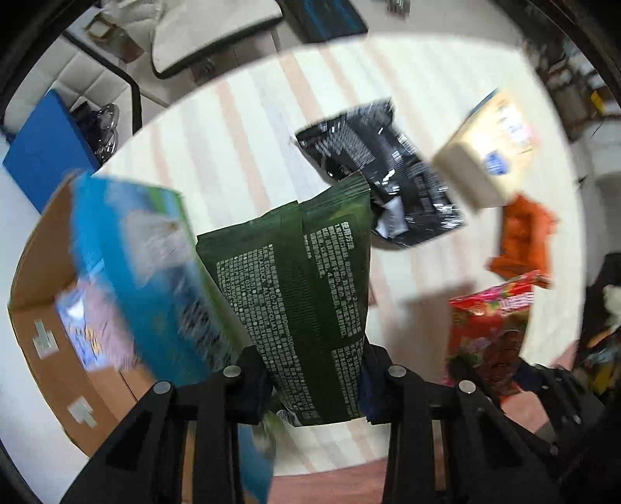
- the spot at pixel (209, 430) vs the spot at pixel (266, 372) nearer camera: The spot at pixel (209, 430).
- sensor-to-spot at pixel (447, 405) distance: 5.9 cm.
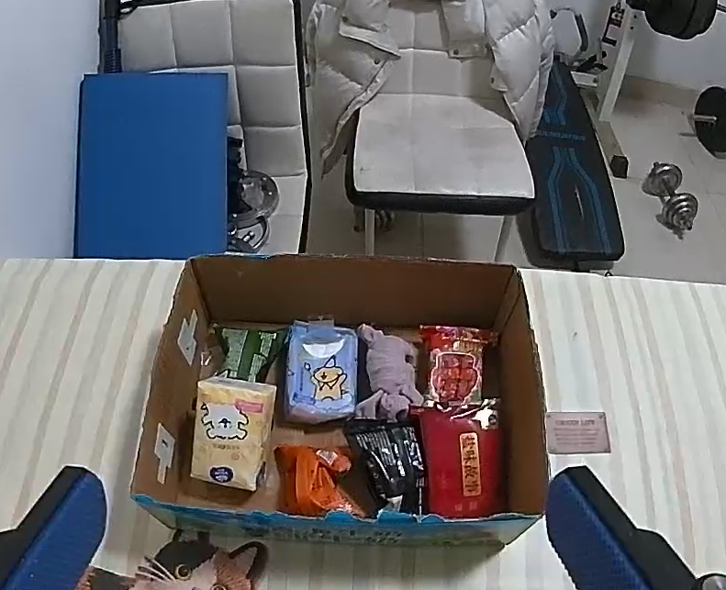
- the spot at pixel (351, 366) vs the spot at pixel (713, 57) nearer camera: The spot at pixel (351, 366).
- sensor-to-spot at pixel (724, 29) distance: 176.6 cm.
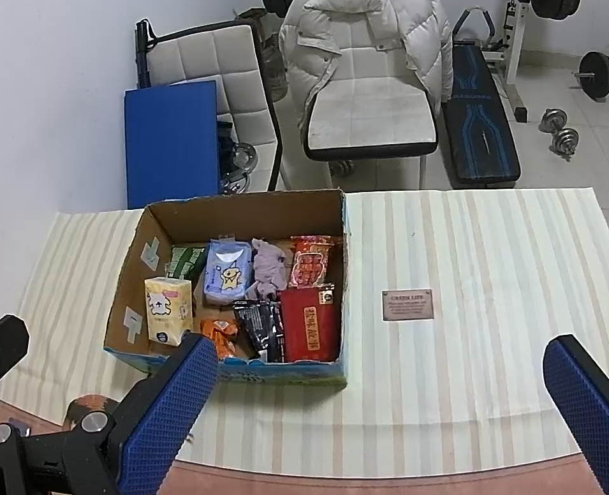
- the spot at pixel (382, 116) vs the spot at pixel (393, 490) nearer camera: The spot at pixel (393, 490).
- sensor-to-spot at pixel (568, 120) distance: 155.2 cm.
